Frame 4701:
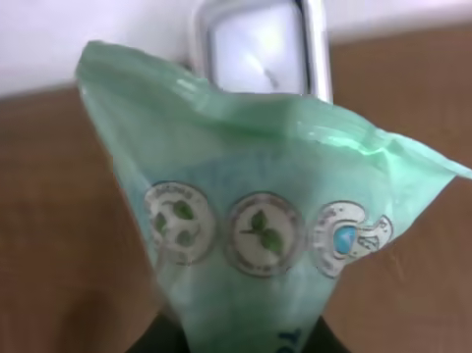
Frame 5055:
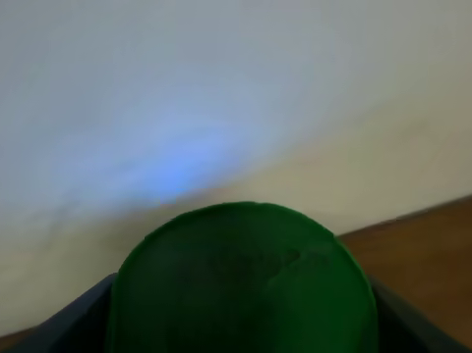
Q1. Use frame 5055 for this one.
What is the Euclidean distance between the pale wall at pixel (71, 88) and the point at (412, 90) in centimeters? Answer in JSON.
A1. {"answer_cm": 19.9}

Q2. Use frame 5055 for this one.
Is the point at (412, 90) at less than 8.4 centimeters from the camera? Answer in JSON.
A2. {"answer": false}

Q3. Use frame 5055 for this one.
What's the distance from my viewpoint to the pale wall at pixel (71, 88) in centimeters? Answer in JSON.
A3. {"answer_cm": 17.6}

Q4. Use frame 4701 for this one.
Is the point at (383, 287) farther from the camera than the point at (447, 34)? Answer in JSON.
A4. {"answer": false}

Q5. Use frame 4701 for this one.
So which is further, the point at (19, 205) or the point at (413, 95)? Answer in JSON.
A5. {"answer": "point at (19, 205)"}

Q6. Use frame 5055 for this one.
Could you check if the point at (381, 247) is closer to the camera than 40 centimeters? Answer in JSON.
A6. {"answer": true}

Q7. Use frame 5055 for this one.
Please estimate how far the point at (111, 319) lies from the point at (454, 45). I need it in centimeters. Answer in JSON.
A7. {"answer_cm": 21.2}

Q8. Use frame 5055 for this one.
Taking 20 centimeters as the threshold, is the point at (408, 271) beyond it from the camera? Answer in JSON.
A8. {"answer": true}

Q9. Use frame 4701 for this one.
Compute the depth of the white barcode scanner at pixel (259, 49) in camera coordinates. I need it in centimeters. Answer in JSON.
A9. {"answer_cm": 22.7}

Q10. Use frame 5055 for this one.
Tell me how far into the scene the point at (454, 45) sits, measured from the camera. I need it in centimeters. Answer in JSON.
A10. {"answer_cm": 17.7}

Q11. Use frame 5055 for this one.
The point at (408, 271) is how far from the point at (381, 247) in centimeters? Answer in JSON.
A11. {"answer_cm": 2.7}

